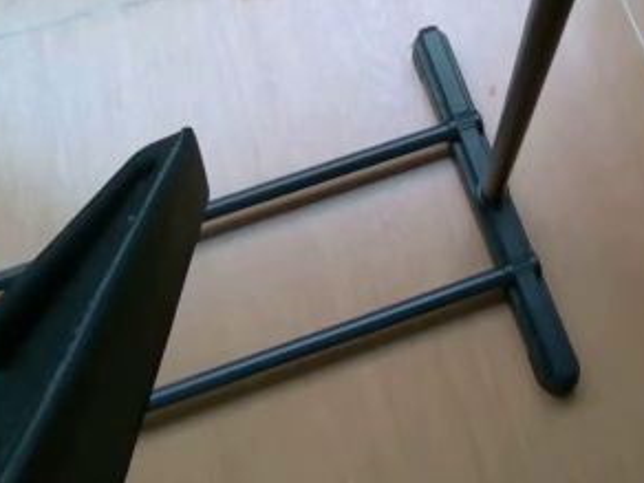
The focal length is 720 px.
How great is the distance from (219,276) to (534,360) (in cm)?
31.7

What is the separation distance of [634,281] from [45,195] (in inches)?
23.81

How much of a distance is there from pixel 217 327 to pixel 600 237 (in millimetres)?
391

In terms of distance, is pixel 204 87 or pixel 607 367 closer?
pixel 607 367

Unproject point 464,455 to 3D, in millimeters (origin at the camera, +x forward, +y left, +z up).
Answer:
(675, -132, -197)

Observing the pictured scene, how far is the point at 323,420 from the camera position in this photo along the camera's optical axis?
0.70 meters

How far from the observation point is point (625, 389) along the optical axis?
0.67m

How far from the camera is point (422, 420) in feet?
2.25

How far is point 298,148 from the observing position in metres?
0.76

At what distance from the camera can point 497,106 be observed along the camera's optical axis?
74.5 centimetres

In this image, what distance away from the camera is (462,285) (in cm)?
68.1

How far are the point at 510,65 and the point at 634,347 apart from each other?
32.1cm

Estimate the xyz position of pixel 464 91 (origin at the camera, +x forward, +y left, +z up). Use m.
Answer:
(0.723, -0.146, 0.155)

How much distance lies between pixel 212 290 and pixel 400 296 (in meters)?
0.18

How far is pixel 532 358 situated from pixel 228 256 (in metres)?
0.31

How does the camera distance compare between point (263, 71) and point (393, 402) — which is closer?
point (393, 402)

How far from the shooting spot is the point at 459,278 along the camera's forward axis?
0.71 m

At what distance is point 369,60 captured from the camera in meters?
0.78

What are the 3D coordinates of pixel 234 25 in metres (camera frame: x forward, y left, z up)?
(0.806, 0.096, 0.242)

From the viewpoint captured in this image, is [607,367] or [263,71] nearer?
[607,367]

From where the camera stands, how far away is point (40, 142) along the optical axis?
79.9 cm
